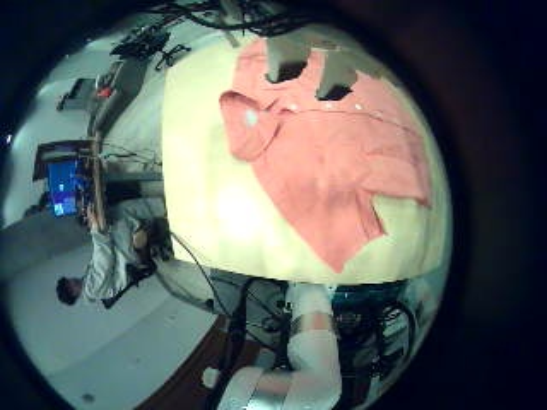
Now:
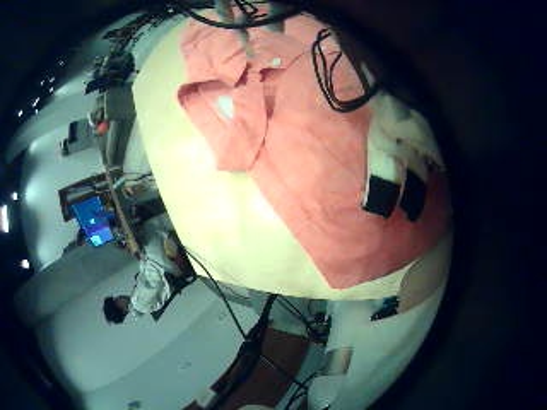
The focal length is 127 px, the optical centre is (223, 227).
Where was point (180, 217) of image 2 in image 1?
[177, 204]
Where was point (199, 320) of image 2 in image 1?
[150, 316]
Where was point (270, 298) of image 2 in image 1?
[246, 281]
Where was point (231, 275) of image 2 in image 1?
[217, 261]
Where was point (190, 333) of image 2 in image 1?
[140, 329]
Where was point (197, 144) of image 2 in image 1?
[222, 149]
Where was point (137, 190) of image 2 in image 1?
[111, 168]
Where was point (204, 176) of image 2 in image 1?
[219, 175]
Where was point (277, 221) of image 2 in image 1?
[267, 219]
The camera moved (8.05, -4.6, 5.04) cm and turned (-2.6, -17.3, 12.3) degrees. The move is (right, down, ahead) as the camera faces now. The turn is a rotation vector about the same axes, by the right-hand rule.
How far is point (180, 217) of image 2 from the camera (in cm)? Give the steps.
Same point in image 1: (177, 204)
Lens distortion: small
Without the rotation = (177, 204) rotated by (2.6, 17.3, -12.3) degrees = (213, 205)
Parallax in x = 213 - 180 = 33 px
Pixels from centre = 213 - 223 = -10 px
Depth = (focal length · move right - pixels from centre · move ahead) / parallax = (127 · 8.05 - (-10) · 5.04) / 33 = (1022.35 - (-50.4)) / 33 = 1072.75 / 33 = 32.5 cm
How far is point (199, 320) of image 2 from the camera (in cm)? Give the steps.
Same point in image 1: (150, 316)
Lens distortion: too large to triangulate
Depth ≈ 158.0 cm
